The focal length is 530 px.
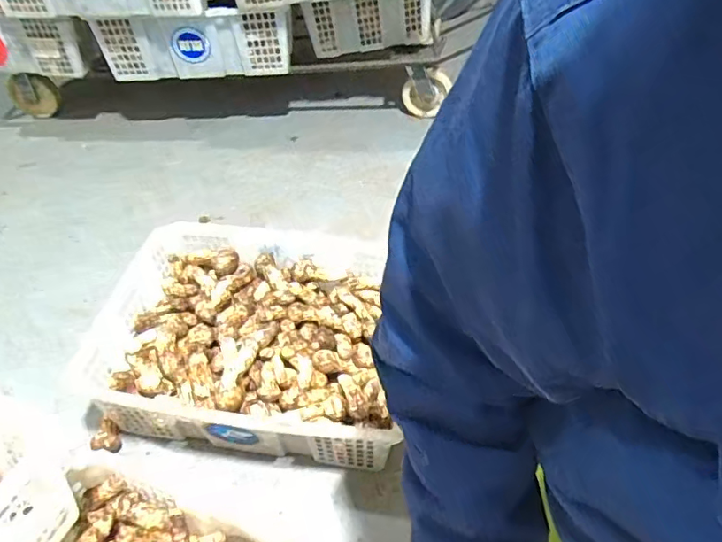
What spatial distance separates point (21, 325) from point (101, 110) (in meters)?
0.73

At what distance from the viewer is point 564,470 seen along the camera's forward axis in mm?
353

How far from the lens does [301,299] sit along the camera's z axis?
2.833ft

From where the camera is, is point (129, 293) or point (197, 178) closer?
point (129, 293)

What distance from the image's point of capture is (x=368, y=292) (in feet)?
2.88

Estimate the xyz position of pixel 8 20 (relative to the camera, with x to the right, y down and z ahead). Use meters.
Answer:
(-0.773, -0.548, 1.170)

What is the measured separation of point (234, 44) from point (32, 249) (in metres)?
0.63

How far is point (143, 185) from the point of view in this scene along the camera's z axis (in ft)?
4.20

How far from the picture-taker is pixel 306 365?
781 mm

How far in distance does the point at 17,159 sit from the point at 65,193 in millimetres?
239

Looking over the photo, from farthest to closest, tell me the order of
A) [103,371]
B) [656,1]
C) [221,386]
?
1. [103,371]
2. [221,386]
3. [656,1]

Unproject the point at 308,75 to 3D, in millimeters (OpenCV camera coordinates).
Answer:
(-129, -479, 1310)

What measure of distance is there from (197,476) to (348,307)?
33.9cm

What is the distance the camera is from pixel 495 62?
213 millimetres

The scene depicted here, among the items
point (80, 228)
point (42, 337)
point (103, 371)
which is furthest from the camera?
point (80, 228)

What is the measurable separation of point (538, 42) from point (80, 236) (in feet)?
3.91

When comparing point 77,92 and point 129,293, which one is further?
point 77,92

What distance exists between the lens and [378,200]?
121.6cm

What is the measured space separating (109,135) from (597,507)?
4.813 feet

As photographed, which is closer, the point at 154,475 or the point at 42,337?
the point at 154,475

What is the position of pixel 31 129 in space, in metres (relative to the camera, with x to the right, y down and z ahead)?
(-0.920, -0.394, 1.490)

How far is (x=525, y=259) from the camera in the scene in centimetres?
21.9

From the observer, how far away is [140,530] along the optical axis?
63.7 centimetres
